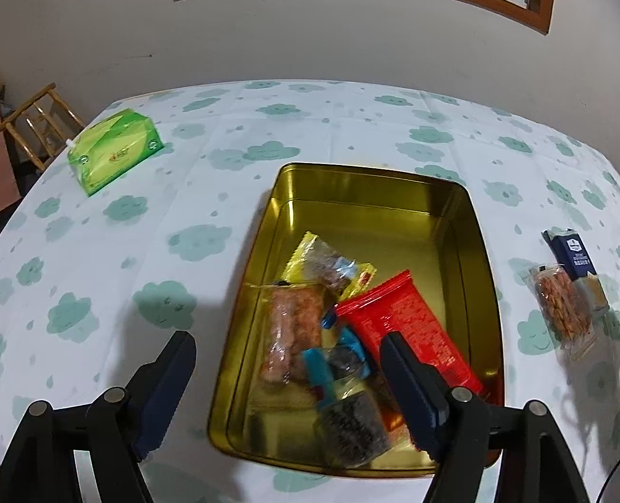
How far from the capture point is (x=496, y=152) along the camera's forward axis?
36.8 centimetres

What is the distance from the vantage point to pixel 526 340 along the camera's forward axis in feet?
0.661

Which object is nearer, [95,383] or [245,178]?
[95,383]

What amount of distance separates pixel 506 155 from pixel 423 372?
438mm

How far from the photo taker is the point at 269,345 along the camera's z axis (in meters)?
0.186

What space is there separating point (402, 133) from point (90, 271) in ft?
1.417

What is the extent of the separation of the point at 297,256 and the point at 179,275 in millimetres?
113

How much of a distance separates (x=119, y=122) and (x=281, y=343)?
36.7cm

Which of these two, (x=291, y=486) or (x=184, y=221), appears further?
(x=184, y=221)

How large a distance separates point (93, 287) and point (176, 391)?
9.12 inches

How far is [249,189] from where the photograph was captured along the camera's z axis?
12.20 inches

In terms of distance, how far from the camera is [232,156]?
349 mm

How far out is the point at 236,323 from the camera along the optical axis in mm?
173

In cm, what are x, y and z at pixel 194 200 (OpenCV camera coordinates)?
(-12.6, -5.6, 30.2)

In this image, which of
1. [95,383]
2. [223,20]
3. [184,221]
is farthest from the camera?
[223,20]

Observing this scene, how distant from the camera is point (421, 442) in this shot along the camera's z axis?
6.7cm

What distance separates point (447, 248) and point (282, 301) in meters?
0.164

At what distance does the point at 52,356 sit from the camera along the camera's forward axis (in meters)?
0.188

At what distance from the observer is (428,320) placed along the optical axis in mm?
178

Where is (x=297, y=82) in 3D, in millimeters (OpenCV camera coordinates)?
(-19, -324, 496)

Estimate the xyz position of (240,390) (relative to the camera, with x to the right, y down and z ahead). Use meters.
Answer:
(-0.046, 0.095, 0.181)

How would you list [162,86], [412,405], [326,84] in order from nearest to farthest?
[412,405] → [326,84] → [162,86]
